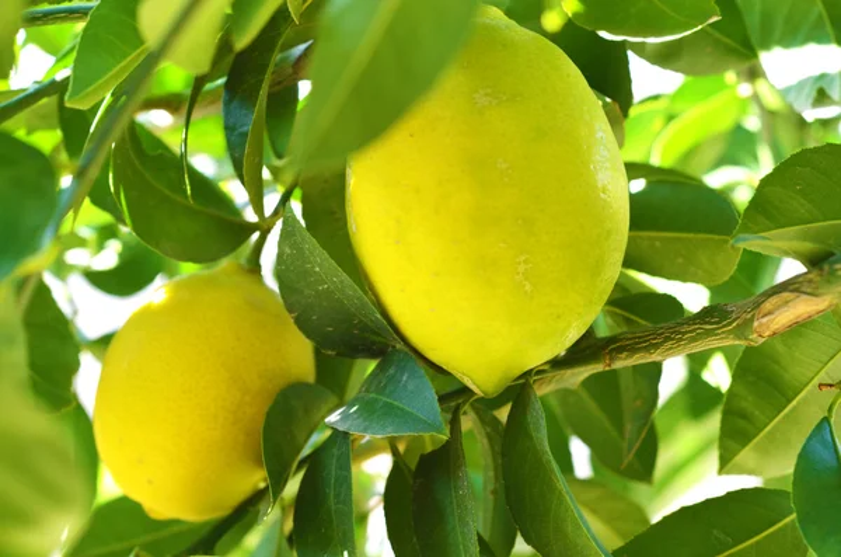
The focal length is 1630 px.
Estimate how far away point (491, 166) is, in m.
0.428
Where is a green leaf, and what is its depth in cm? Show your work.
Pixel: (251, 107)
Opposite edges: (258, 216), (278, 11)
Apparent size = sqrt((278 - 258)^2 + (216 - 11)^2) = 206 px
Actual size: about 6.2 cm
Distance = focal length * actual size / apparent size = 1630 * 6.2 / 206 = 49.1 cm
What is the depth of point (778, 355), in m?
0.509
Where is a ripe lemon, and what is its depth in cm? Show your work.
Pixel: (195, 393)
Opposite edges: (147, 511), (245, 272)
Apparent size = sqrt((245 - 147)^2 + (511 - 272)^2) = 258 px
Actual size: about 8.2 cm
Distance = focal length * actual size / apparent size = 1630 * 8.2 / 258 = 51.8 cm
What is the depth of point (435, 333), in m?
0.449
